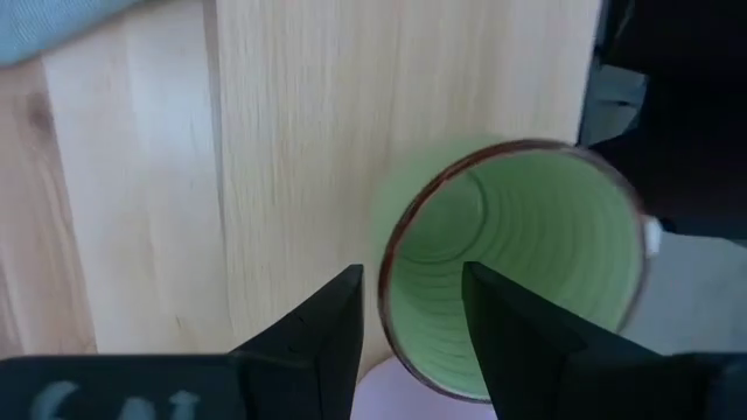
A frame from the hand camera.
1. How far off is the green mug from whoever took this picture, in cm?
21.2
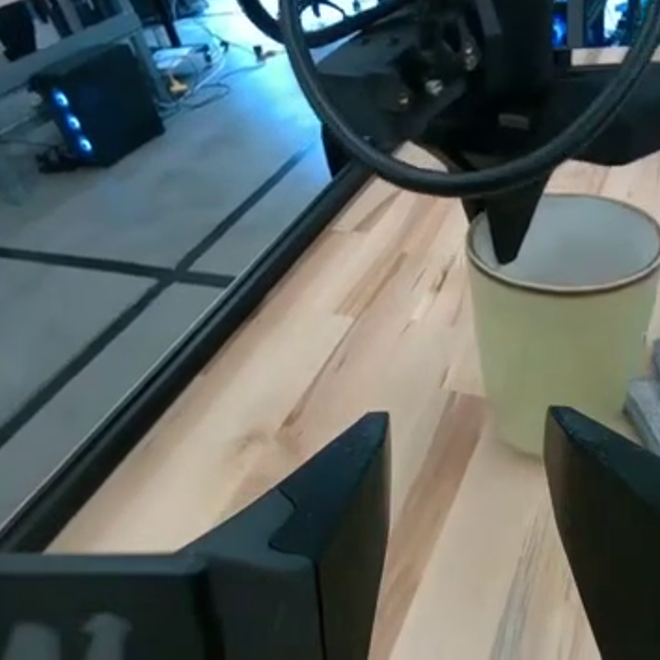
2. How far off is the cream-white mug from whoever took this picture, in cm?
25.9
